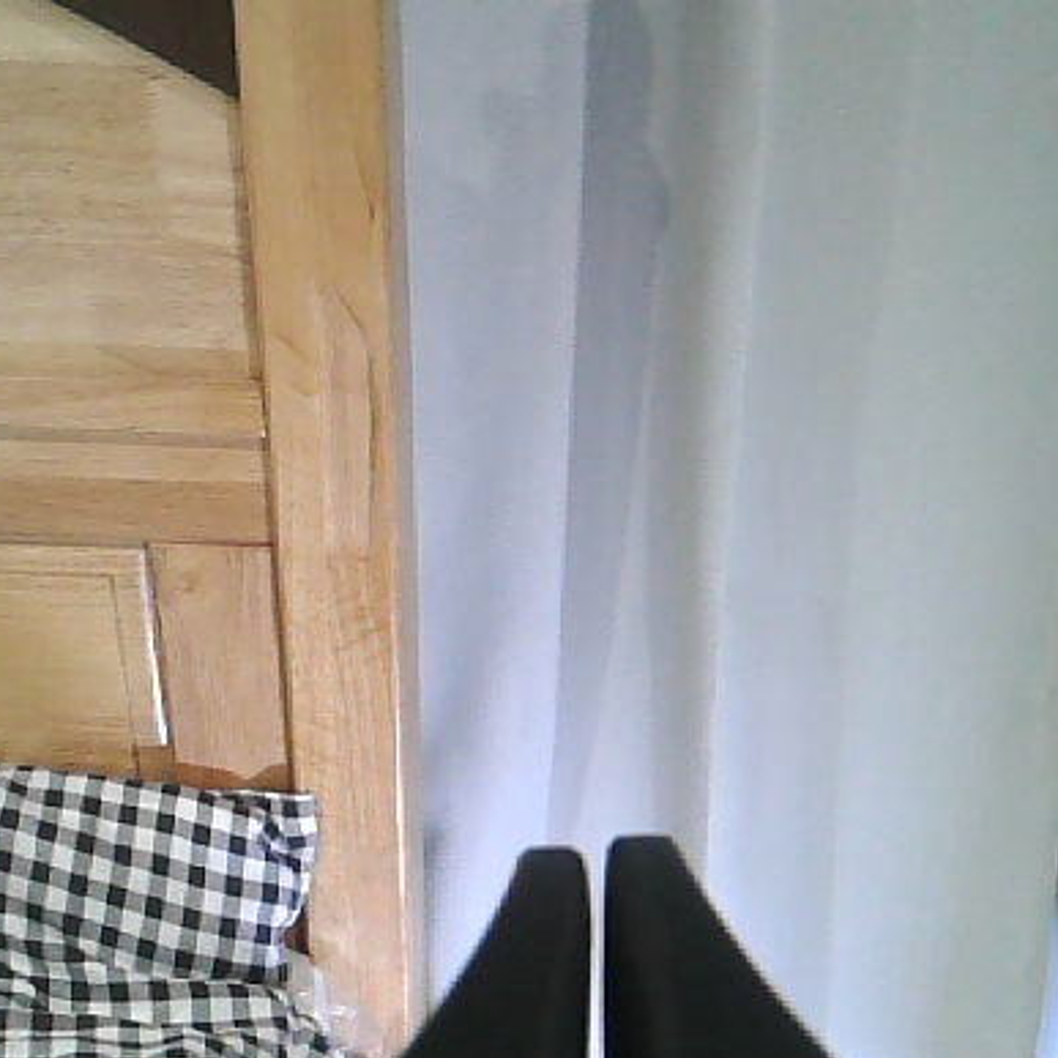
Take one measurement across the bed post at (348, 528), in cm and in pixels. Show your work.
Real size: about 6.6 cm
Edges: (276, 532), (409, 525)
Size in pixels = sqrt((409 - 276)^2 + (532 - 525)^2) = 133 px
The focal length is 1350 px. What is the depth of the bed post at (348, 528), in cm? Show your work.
Distance from the camera = focal length * real size / size in pixels = 1350 * 6.6 / 133 = 67.0 cm
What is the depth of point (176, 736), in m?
0.74
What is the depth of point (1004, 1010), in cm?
88.1
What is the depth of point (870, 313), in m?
0.75
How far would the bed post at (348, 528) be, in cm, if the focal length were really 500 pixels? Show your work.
Distance from the camera = focal length * real size / size in pixels = 500 * 6.6 / 133 = 24.8 cm
